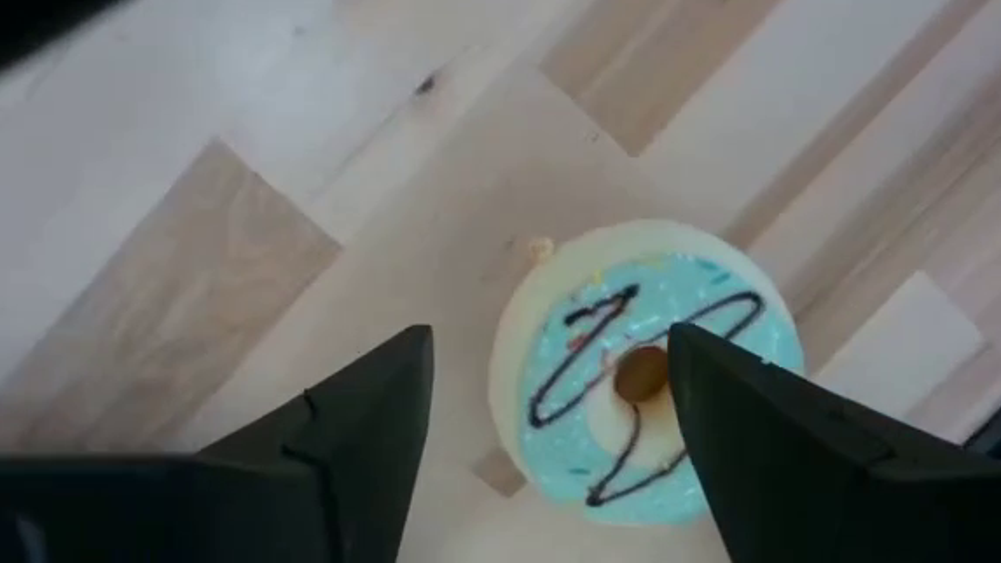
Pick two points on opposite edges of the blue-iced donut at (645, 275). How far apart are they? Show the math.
Actual size ≈ 7.9 cm
Opposite edges: (545, 493), (719, 242)
Size in pixels = √((719 − 545)² + (493 − 242)²) = 305 px
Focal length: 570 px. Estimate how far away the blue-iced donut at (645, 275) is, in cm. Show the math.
Depth = focal length × actual size ÷ size in pixels = 570 × 7.9 ÷ 305 = 14.8 cm
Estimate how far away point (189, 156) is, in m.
0.154
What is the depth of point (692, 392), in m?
0.094
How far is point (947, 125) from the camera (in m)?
0.165
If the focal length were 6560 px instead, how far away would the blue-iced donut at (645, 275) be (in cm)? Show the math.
Depth = focal length × actual size ÷ size in pixels = 6560 × 7.9 ÷ 305 = 169.9 cm
